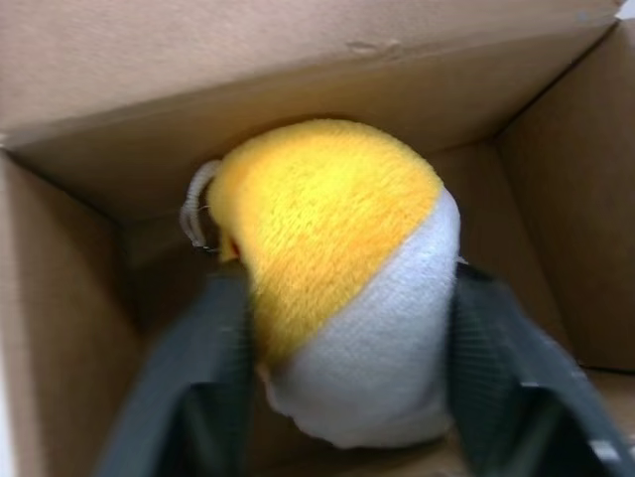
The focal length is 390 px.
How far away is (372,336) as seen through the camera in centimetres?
7.2

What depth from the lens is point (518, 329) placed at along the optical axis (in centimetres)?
6.6

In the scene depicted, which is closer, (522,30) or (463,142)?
(522,30)

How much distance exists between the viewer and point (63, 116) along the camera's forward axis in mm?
74

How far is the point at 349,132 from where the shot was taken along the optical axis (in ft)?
0.29

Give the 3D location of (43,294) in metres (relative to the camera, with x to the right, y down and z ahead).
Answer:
(-0.054, 0.011, 0.076)

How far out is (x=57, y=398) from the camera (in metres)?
0.07

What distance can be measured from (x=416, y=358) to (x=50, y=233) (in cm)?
8.0

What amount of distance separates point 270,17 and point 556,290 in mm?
124

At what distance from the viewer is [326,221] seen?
75 mm

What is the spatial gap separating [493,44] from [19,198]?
0.331ft

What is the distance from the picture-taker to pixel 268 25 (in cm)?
7.7

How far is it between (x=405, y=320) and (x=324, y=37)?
0.06m

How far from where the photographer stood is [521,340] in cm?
6.4

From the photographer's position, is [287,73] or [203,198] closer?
[287,73]

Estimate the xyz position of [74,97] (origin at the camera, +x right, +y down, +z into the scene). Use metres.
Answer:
(-0.047, -0.028, 0.075)

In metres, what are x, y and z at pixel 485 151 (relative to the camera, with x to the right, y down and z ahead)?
(0.063, -0.033, 0.145)

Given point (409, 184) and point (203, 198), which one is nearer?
point (409, 184)

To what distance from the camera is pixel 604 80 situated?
3.66 inches

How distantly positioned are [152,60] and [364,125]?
0.155 feet

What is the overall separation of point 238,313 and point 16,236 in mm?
45
